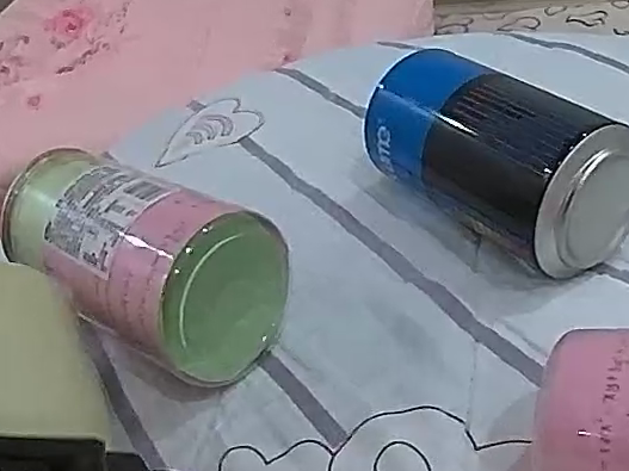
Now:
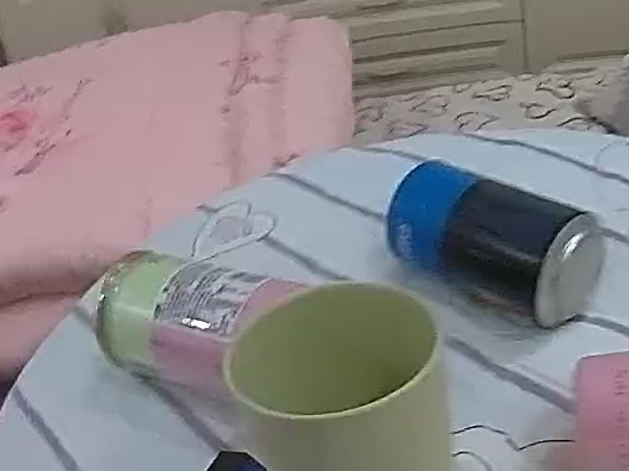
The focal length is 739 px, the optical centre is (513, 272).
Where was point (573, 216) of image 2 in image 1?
[600, 127]
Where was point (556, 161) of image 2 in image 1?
[613, 70]
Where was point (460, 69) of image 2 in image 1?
out of view
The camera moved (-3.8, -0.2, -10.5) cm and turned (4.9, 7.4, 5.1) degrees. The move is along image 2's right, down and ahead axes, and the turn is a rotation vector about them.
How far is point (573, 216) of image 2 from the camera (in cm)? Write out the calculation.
In image 1: (600, 127)
Lens distortion: small
Without the rotation = (600, 127) rotated by (-4.9, -7.4, -5.1) degrees = (494, 190)
Disparity in x = 494 - 573 = -79 px
Pixels from centre = 494 - 513 = -19 px
Depth = (focal length × move right - pixels from centre × move ahead) / disparity = (739 × (-3.8) - (-19) × (-10.5)) / (-79) = (-2808.2 - 199.5) / (-79) = -3007.7 / (-79) = 38.1 cm
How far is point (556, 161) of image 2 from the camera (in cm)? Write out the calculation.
In image 1: (613, 70)
Lens distortion: too large to triangulate
Depth ≈ 53.1 cm
